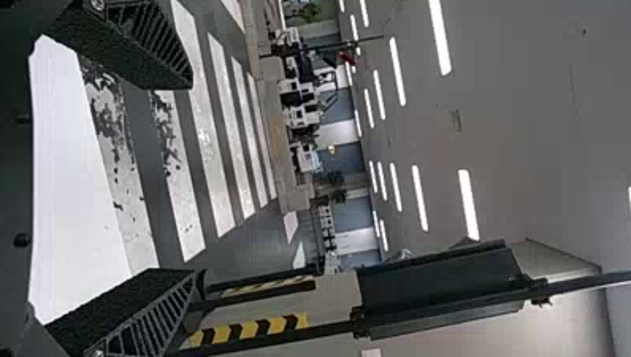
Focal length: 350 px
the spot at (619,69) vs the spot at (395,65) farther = spot at (395,65)
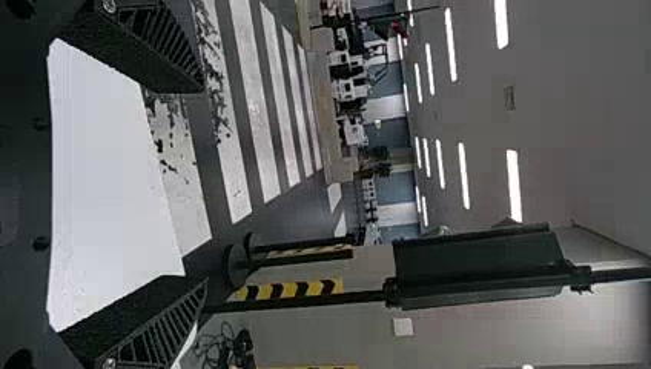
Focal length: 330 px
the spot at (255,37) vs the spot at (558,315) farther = spot at (255,37)
